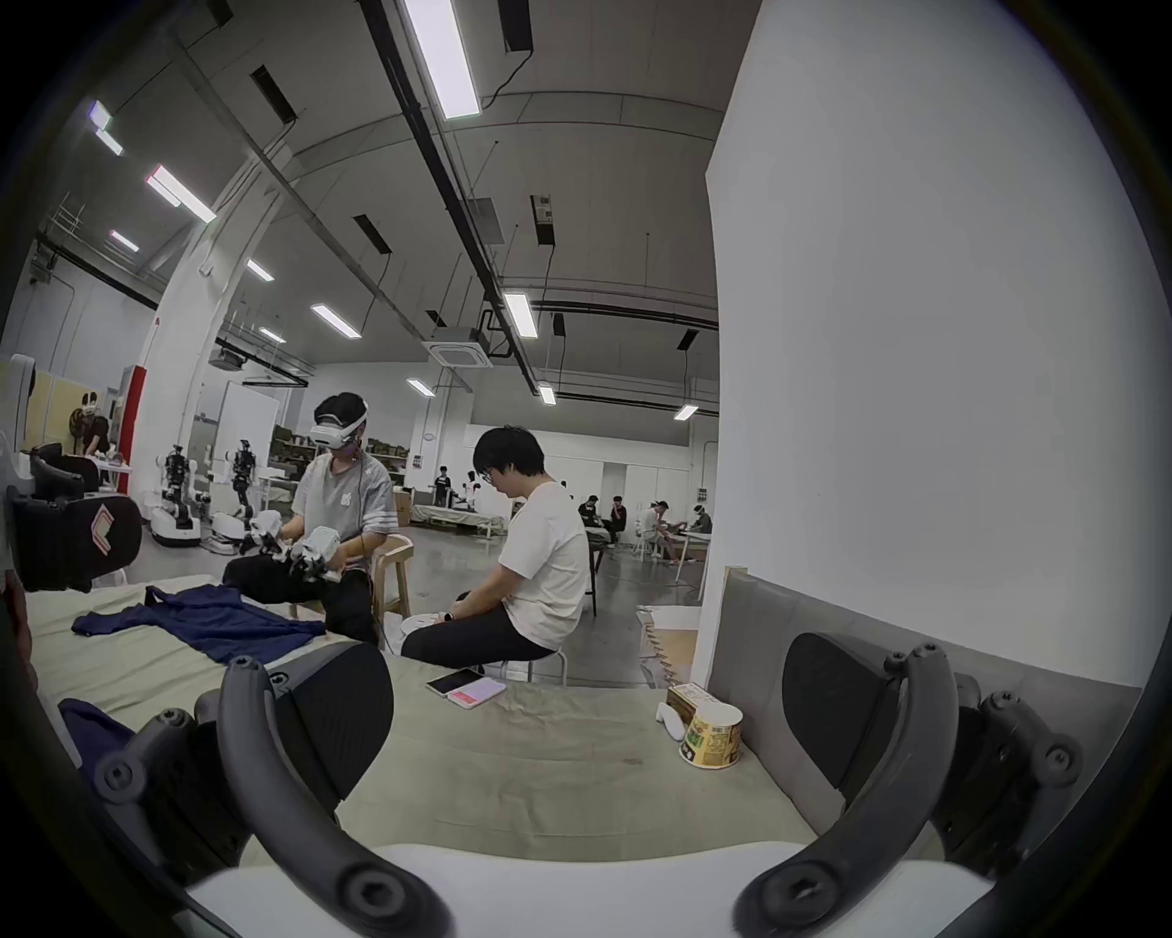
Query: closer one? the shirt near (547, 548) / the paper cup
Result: The paper cup
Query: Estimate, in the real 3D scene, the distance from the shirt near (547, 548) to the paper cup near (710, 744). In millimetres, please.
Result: 694mm
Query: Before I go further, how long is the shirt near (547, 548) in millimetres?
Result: 540mm
